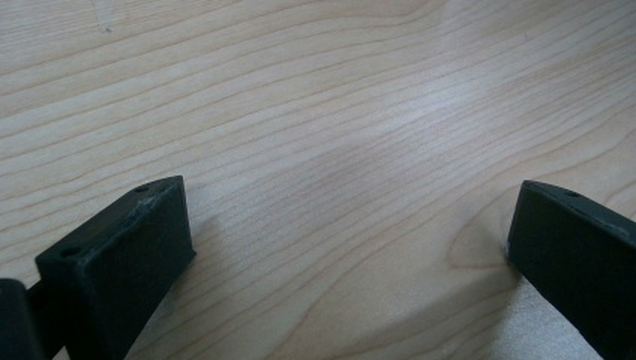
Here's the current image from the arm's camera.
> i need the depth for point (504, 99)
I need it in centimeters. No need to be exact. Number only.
12
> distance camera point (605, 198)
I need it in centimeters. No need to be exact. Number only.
11
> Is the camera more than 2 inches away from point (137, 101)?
Yep.
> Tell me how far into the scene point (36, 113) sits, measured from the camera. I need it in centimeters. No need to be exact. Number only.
12
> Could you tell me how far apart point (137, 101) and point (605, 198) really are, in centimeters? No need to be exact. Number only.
17
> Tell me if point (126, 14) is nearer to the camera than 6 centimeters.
Nope.
